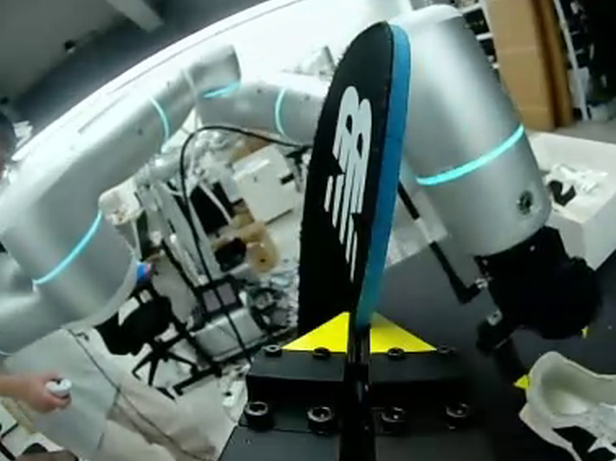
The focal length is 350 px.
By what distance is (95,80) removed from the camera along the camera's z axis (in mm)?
3921

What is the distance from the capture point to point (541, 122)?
275.8 cm

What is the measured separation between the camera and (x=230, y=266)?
2503mm

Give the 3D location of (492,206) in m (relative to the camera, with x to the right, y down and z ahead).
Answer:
(0.131, -0.015, 0.220)

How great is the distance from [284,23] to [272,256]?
314.0 cm

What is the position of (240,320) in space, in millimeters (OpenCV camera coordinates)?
(-389, 508, 1890)

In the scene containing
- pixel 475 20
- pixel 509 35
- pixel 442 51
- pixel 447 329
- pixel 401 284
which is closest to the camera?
pixel 442 51

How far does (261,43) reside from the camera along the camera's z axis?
4079 mm

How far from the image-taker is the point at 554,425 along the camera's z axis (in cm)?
28.9

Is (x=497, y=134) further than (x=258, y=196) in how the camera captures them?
No

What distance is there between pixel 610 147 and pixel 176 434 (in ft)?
5.05

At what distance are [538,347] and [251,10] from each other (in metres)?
4.74

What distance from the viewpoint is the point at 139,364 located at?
2.23 m

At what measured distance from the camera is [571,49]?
7.383 ft

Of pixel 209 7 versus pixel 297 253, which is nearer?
pixel 297 253

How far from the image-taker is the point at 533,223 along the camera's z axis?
0.22m

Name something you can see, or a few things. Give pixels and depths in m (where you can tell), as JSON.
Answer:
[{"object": "insole", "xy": [351, 199]}, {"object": "shoe", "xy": [605, 425], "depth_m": 0.236}]

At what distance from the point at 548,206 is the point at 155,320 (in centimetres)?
226.2
